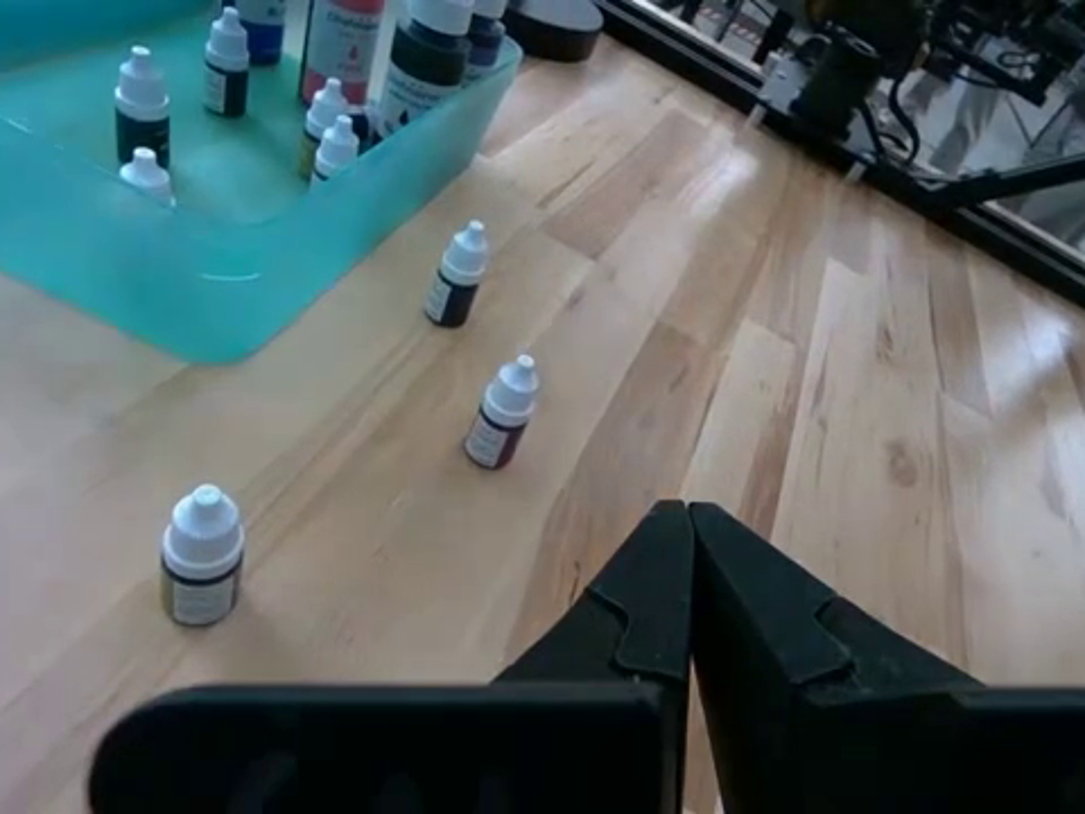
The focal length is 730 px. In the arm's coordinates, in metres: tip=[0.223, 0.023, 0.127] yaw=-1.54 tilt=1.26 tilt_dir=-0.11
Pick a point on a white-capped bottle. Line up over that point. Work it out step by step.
White-capped bottle: pixel (466, 256)
Spot straight below the gripper: below the image
Gap right in the image ≈ -0.049 m
Gap up in the image ≈ 0.203 m
Image right, in the arm's axes = (cos(yaw), sin(yaw)) = (cos(-1.54), sin(-1.54)) = (0.031, -1.000)
Image up, in the arm's axes = (-sin(yaw), cos(yaw)) = (1.000, 0.031)
Move = gap right × image right + gap up × image up = -0.049 × (0.031, -1.000) + 0.203 × (1.000, 0.031) = (0.201, 0.055) m
Goal = tip + move = (0.223, 0.023) + (0.201, 0.055) = (0.424, 0.078) m
Length of the move = √(0.201² + 0.055²) = 0.208 m
Already lined up (within 0.02 m)? 0.208 ≥ 0.02, so no
